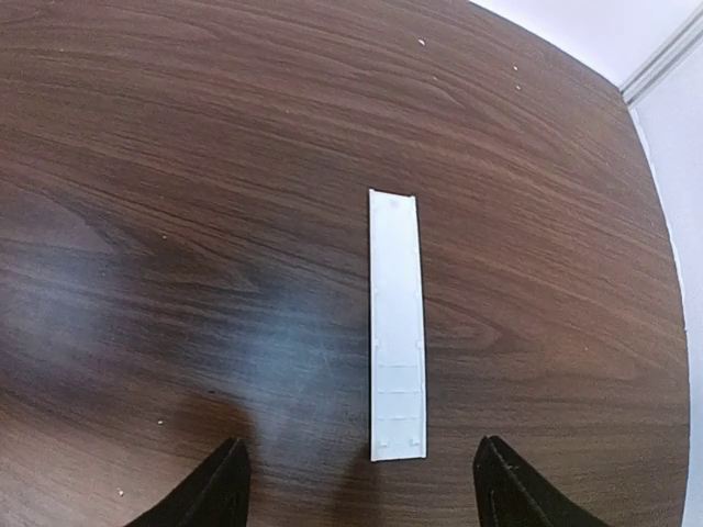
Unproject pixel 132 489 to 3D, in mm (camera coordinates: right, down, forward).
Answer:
(-105, 106, 129)

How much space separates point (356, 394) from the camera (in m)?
0.176

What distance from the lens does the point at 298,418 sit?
0.165m

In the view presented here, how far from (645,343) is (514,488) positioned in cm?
28.1

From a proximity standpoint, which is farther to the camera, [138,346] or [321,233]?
[321,233]

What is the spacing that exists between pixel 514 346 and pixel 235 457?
0.180 m

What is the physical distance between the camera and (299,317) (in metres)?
0.183

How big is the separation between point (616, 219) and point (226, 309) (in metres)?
0.338

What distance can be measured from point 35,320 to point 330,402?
0.161m

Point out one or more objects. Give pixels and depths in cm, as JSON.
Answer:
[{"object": "flat white cover strip", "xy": [397, 324], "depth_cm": 19.4}]

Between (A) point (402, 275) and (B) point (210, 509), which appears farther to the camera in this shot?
(A) point (402, 275)

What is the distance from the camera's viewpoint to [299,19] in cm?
27.6

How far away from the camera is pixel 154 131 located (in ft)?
0.656

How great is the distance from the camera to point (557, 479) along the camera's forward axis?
0.185 meters

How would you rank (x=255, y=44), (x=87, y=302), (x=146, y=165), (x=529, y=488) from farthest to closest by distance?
(x=255, y=44), (x=146, y=165), (x=87, y=302), (x=529, y=488)

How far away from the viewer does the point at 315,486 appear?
15.4 centimetres

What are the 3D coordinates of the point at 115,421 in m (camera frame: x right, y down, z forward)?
(-0.114, 0.075, 0.139)

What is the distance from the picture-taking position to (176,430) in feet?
0.481
